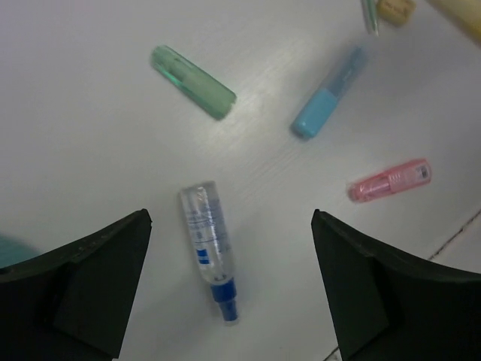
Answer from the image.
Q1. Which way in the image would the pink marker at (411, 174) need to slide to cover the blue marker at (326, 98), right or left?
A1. Left

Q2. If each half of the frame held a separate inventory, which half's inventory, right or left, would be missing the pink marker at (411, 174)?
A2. Left

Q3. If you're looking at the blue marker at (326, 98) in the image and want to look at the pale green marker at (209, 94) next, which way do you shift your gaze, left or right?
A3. Left

